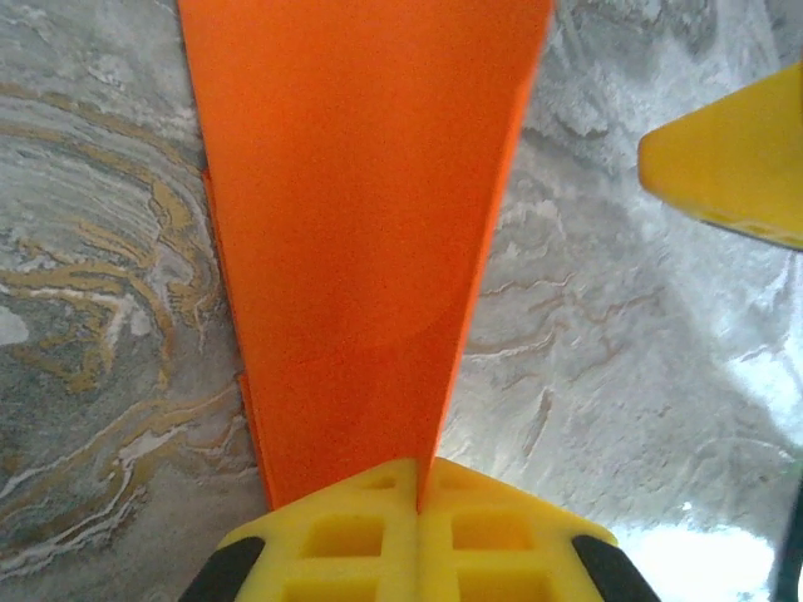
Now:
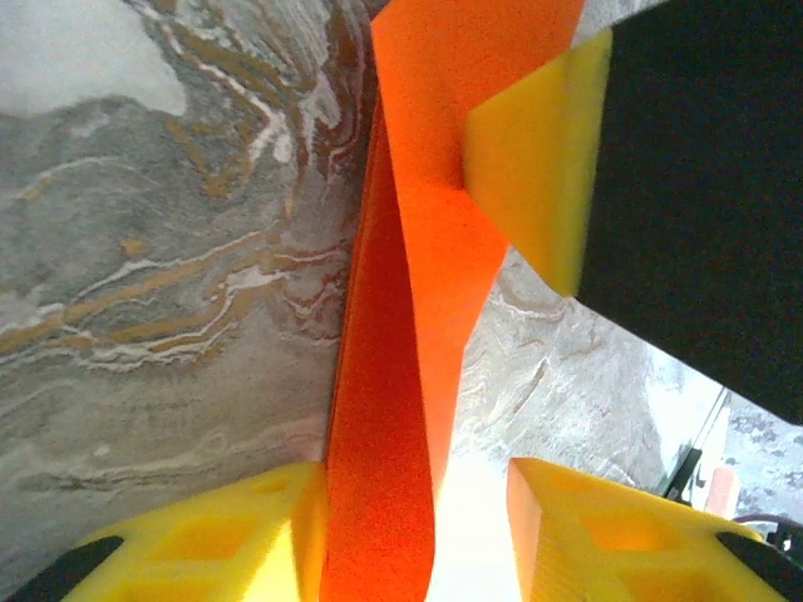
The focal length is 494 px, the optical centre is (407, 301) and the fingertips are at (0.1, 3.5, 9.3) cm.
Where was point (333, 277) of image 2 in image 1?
[237, 410]
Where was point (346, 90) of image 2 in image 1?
[192, 246]
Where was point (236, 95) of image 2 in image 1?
[76, 301]
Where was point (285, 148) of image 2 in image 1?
[142, 322]
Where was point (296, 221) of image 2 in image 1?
[177, 377]
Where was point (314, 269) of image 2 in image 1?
[213, 411]
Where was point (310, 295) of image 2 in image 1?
[217, 435]
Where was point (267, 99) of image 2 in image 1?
[110, 290]
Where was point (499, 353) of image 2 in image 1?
[479, 405]
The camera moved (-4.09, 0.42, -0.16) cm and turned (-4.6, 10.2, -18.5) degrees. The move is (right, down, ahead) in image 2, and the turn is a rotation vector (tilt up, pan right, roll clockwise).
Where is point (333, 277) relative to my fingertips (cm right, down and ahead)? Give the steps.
Match in image 1: (237, 410)
Lens distortion: small
With the camera's turn undone = (237, 410) rotated by (4.6, -10.2, 18.5) degrees = (113, 299)
Parallax in x = 113 - 333 = -220 px
Pixels from centre = 113 - 407 = -294 px
Depth = (focal length * move right - pixels from centre * move ahead) / parallax = (494 * (-4.09) - (-294) * (-0.16)) / (-220) = (-2020.46 - 47.04) / (-220) = -2067.5 / (-220) = 9.4 cm
Right of the camera = (x - centre x) * depth / focal length = (333 - 407) * 9.4 / 494 = -1.4 cm
Down from the camera = (y - centre y) * depth / focal length = (277 - 301) * 9.4 / 494 = -0.5 cm
Offset = (right, down, depth) - fingertips = (-1.4, -0.5, 9.4) - (0.1, 3.5, 9.3) = (-1.5, -4.0, 0.1) cm
Is that point where the fingertips would close? no
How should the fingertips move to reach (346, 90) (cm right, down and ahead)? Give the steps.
Match in image 1: (192, 246)
Lens distortion: small
With the camera's turn undone = (192, 246) rotated by (4.6, -10.2, 18.5) degrees = (114, 110)
Parallax in x = 114 - 346 = -232 px
Pixels from centre = 114 - 407 = -293 px
Depth = (focal length * move right - pixels from centre * move ahead) / parallax = (494 * (-4.09) - (-293) * (-0.16)) / (-232) = (-2020.46 - 46.88) / (-232) = -2067.34 / (-232) = 8.9 cm
Right of the camera = (x - centre x) * depth / focal length = (346 - 407) * 8.9 / 494 = -1.1 cm
Down from the camera = (y - centre y) * depth / focal length = (90 - 301) * 8.9 / 494 = -3.8 cm
Offset = (right, down, depth) - fingertips = (-1.1, -3.8, 8.9) - (0.1, 3.5, 9.3) = (-1.2, -7.3, -0.4) cm
Is that point where the fingertips would close? no
